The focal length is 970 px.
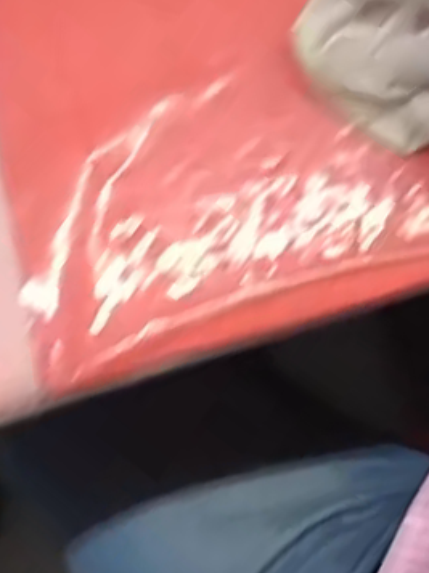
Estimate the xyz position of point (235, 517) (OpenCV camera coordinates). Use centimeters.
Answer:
(1.0, 11.9, 51.1)

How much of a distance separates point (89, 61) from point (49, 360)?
123 mm

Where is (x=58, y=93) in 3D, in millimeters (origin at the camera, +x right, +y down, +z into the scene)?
(-62, -77, 383)

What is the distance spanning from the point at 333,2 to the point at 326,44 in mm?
17

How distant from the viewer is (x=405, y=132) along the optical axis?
368 mm

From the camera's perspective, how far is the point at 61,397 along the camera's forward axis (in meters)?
0.357

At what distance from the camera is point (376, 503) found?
50.6cm

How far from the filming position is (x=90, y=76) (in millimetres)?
386

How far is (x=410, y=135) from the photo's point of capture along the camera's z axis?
36.8 centimetres

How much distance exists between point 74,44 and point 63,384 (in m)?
0.138

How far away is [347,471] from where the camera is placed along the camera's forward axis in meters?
0.541

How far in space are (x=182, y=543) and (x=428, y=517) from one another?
16.1 cm

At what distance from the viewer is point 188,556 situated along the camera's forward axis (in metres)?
0.507

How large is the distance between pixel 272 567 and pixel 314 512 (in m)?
0.035

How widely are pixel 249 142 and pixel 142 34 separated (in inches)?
2.62

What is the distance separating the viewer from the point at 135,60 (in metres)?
0.388

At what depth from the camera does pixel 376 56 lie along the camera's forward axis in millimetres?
366

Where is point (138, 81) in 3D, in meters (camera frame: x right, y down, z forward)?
(-0.030, -0.083, 0.385)
